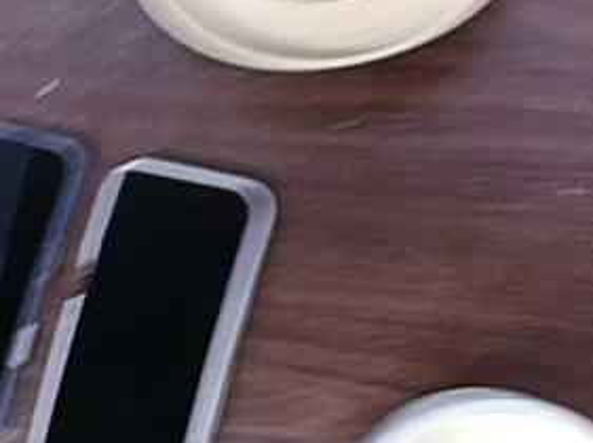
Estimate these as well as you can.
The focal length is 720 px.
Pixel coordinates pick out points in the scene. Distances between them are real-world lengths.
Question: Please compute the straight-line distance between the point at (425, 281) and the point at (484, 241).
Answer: about 31mm

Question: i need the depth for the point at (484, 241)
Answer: about 302mm

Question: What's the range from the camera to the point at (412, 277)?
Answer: about 303mm

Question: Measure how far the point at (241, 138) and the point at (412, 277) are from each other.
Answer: about 103mm

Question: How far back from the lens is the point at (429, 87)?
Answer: about 327mm

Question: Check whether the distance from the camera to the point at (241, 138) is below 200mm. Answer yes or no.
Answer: no

